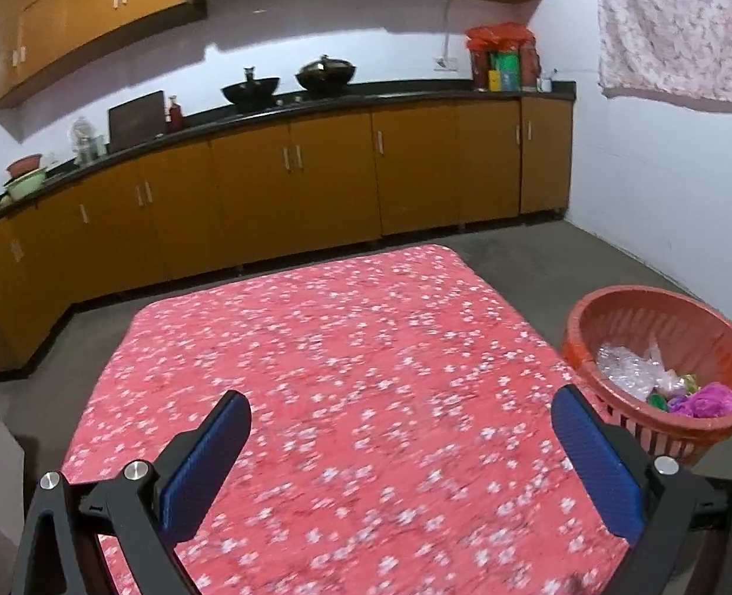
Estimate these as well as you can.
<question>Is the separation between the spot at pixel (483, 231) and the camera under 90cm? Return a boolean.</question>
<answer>false</answer>
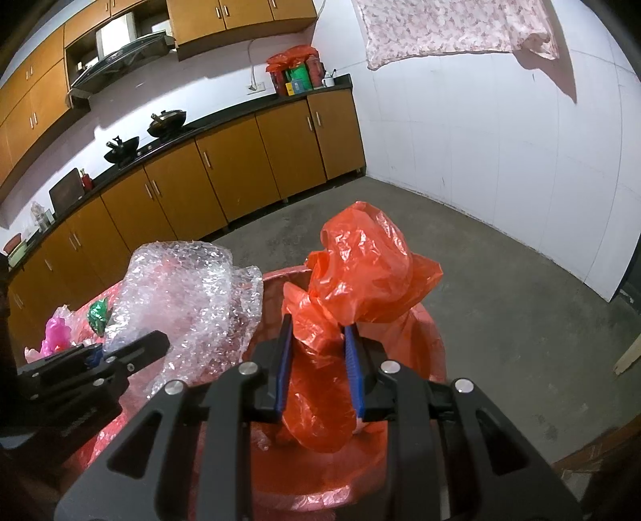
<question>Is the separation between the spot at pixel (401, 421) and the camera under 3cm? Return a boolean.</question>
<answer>false</answer>
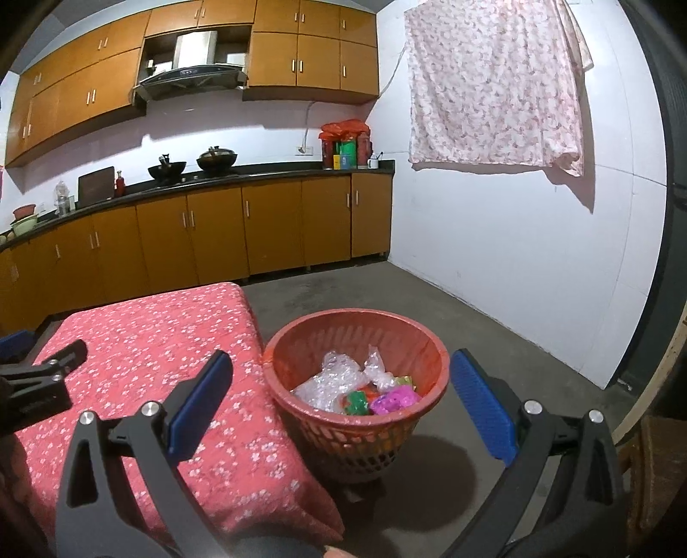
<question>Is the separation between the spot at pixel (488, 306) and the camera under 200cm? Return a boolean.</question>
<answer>true</answer>
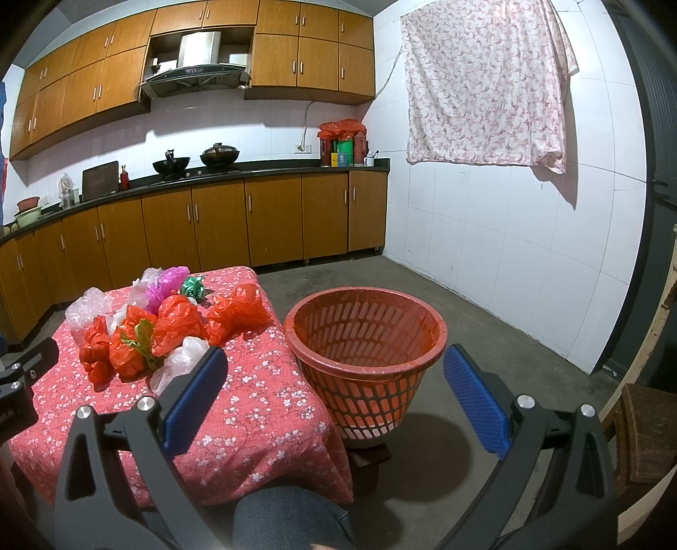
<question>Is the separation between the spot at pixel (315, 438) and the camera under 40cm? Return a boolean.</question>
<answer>true</answer>
